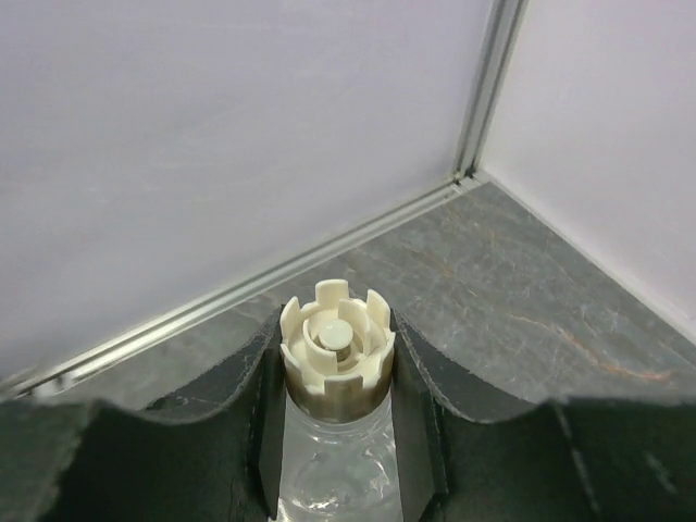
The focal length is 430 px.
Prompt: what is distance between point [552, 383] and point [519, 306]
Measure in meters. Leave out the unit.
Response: 0.100

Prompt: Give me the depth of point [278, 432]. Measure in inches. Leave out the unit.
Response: 4.3

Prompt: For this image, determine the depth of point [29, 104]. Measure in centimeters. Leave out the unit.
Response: 32.8

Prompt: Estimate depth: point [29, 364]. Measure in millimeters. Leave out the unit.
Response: 495

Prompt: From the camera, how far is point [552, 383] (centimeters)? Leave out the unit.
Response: 46.2

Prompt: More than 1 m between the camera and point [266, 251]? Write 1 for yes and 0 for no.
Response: 0

